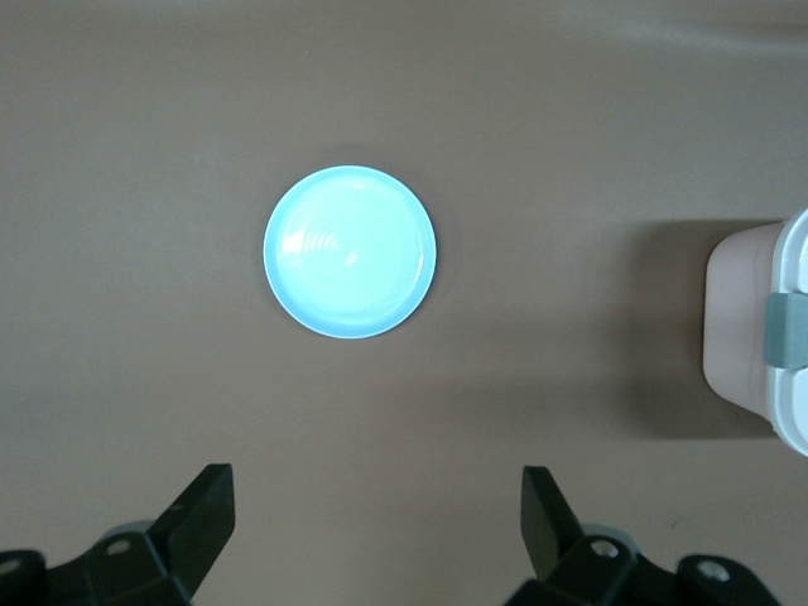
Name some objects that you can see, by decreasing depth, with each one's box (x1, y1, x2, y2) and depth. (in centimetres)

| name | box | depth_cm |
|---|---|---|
| light blue plate | [264, 165, 437, 338] | 53.9 |
| white plastic container | [703, 210, 808, 456] | 46.3 |

